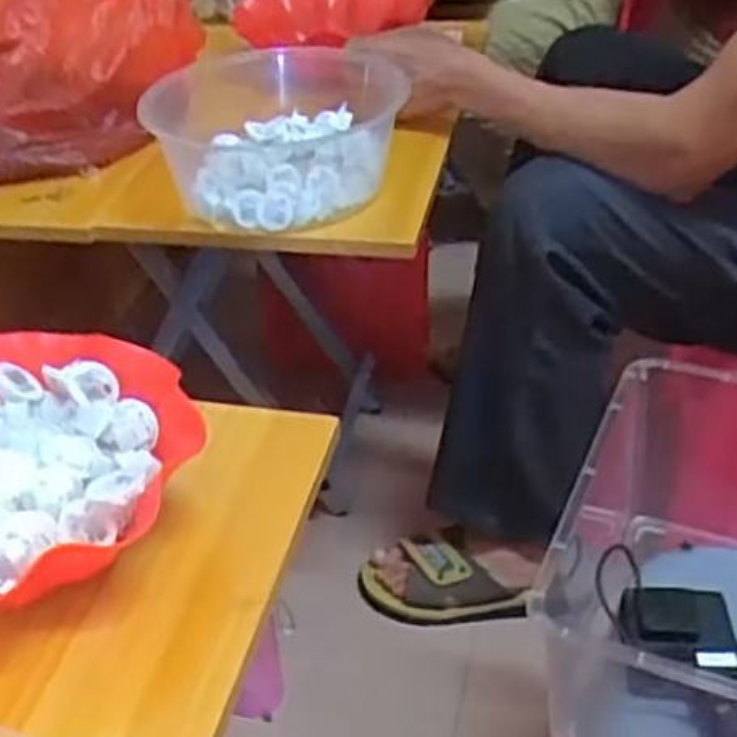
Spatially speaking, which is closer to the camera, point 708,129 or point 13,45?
point 708,129

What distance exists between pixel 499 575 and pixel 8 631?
0.73 m

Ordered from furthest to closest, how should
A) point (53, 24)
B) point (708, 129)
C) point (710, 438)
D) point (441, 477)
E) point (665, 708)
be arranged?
point (441, 477), point (53, 24), point (710, 438), point (708, 129), point (665, 708)

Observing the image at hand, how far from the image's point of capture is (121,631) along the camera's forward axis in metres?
0.53

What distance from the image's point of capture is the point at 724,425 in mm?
934

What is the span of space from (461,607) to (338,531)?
22.1 cm

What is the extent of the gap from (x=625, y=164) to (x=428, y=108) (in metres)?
0.23

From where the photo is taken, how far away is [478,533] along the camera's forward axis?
1.15 meters

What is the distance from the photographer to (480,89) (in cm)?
98.9

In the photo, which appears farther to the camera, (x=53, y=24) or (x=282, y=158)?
(x=53, y=24)

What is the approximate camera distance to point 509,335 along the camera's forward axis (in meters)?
1.07

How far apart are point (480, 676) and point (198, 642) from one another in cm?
65.2

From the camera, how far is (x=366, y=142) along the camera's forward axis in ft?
3.04

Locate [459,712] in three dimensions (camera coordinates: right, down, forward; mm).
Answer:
(100, 379, 1084)

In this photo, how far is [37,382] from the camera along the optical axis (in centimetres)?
63.5

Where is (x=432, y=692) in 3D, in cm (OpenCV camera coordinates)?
(7.1, 36.1, 109.4)

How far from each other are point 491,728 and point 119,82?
0.79m

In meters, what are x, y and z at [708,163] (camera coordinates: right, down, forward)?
(0.279, -0.167, 0.870)

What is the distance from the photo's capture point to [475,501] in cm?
113.2

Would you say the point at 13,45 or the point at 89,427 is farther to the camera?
the point at 13,45

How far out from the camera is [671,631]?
715 millimetres

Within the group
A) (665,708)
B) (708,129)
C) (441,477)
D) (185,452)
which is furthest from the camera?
(441,477)

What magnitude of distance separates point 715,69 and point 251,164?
1.304 ft
